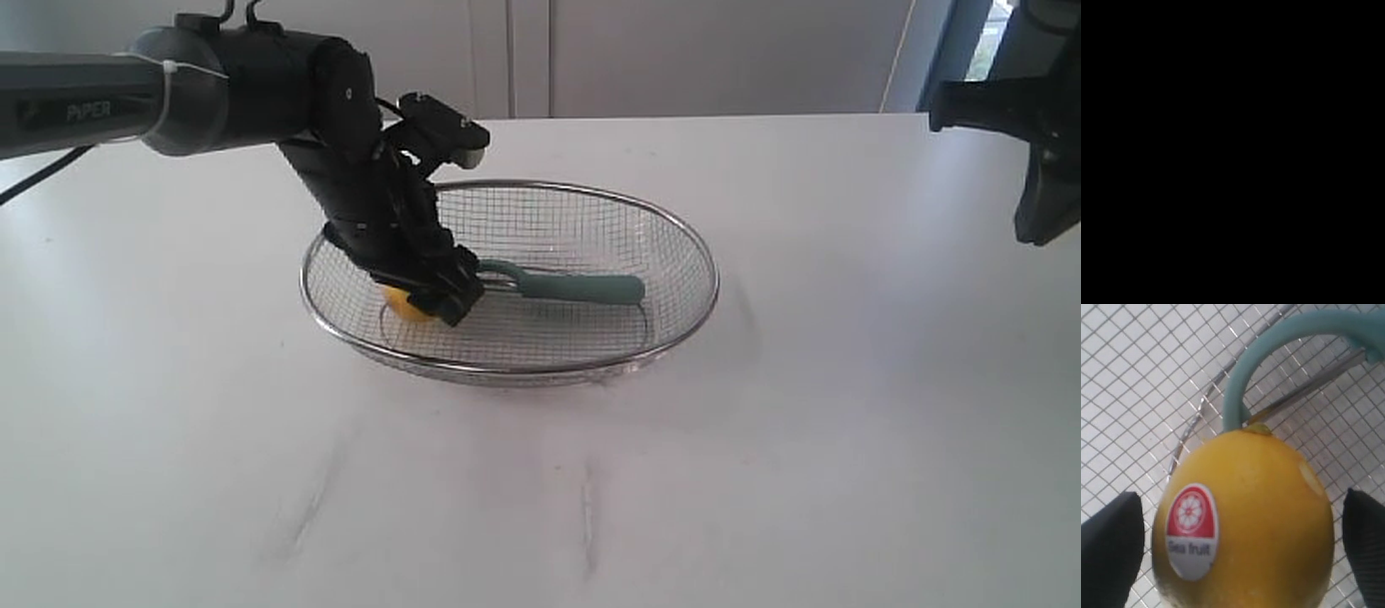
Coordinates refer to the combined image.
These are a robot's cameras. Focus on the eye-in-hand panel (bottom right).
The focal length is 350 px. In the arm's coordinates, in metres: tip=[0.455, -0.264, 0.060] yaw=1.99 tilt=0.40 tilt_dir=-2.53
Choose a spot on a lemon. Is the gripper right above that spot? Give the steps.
Lemon: pixel (1243, 516)
Spot straight below the gripper: (1243, 515)
Offset right in the image ≈ 0.002 m
Offset up in the image ≈ 0.007 m
Image right, in the arm's axes = (cos(yaw), sin(yaw)) = (cos(1.99), sin(1.99)) = (-0.407, 0.913)
Image up, in the arm's axes = (-sin(yaw), cos(yaw)) = (-0.913, -0.407)
Move = offset right × image right + offset up × image up = 0.002 × (-0.407, 0.913) + 0.007 × (-0.913, -0.407) = (-0.007, -0.001) m
Goal = tip + move = (0.455, -0.264) + (-0.007, -0.001) = (0.448, -0.265) m
Distance to move = √((-0.007)² + (-0.001)²) = 0.007 m
Lined up (within 0.02 m)? 0.007 < 0.02, so yes
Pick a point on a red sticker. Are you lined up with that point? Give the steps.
Red sticker: pixel (1191, 527)
Spot straight below the gripper: (1243, 515)
Offset right in the image ≈ -0.011 m
Offset up in the image ≈ 0.004 m
Image right, in the arm's axes = (cos(yaw), sin(yaw)) = (cos(1.99), sin(1.99)) = (-0.407, 0.913)
Image up, in the arm's axes = (-sin(yaw), cos(yaw)) = (-0.913, -0.407)
Move = offset right × image right + offset up × image up = -0.011 × (-0.407, 0.913) + 0.004 × (-0.913, -0.407) = (0.001, -0.012) m
Goal = tip + move = (0.455, -0.264) + (0.001, -0.012) = (0.456, -0.276) m
Distance to move = √(0.001² + (-0.012)²) = 0.012 m
Lined up (within 0.02 m)? 0.012 < 0.02, so yes
